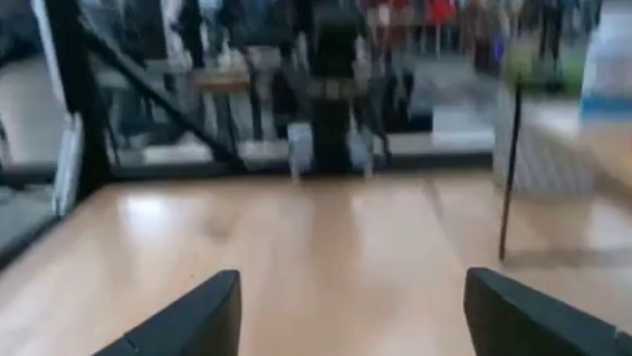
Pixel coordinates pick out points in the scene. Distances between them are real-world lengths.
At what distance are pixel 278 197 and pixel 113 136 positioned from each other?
0.303 m

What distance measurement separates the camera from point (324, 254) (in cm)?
51.7

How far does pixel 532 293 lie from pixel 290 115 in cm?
48.6

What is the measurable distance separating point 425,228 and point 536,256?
0.124m

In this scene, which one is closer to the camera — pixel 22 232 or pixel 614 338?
pixel 614 338

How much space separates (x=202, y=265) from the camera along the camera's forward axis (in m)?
0.507

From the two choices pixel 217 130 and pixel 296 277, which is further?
pixel 217 130

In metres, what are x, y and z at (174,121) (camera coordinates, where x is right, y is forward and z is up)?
(-0.206, 0.739, 0.082)

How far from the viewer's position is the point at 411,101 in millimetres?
586

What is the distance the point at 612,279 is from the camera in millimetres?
445

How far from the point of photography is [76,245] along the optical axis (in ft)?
1.880

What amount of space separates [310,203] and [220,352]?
0.572 m

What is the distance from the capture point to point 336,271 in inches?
18.85

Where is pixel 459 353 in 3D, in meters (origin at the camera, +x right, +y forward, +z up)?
(0.102, 0.349, -0.125)

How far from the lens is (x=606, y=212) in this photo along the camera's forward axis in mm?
595

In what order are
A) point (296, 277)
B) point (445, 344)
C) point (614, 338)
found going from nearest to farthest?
point (614, 338), point (445, 344), point (296, 277)

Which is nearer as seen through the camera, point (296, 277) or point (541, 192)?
point (296, 277)

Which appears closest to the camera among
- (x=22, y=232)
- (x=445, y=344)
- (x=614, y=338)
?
(x=614, y=338)

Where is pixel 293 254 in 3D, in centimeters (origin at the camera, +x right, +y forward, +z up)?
(-2.3, 52.0, -8.0)

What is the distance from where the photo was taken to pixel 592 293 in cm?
42.2

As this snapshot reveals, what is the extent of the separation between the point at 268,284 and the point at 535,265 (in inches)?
10.04

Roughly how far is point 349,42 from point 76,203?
44.2 centimetres

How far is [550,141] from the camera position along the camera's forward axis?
14.84 inches
